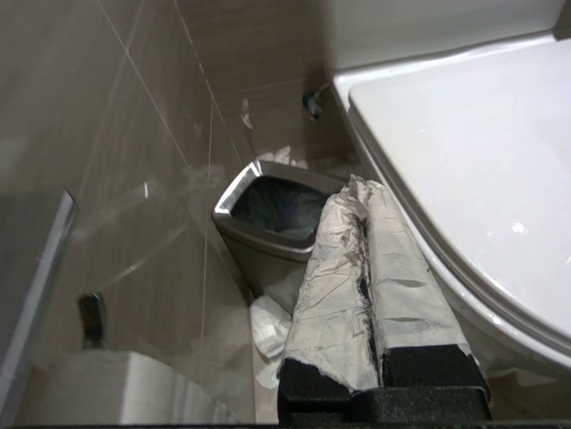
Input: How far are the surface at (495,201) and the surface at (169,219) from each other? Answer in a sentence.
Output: The straight-line distance between the surface at (495,201) and the surface at (169,219) is 43.7 cm.
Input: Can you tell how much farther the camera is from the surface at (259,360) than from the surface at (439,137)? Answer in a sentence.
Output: The distance from the camera to the surface at (259,360) minus the distance to the surface at (439,137) comes out to 30.7 cm.
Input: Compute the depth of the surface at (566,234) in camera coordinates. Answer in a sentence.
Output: The surface at (566,234) lies at roughly 37.9 cm from the camera.
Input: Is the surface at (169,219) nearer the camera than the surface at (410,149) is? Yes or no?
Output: no
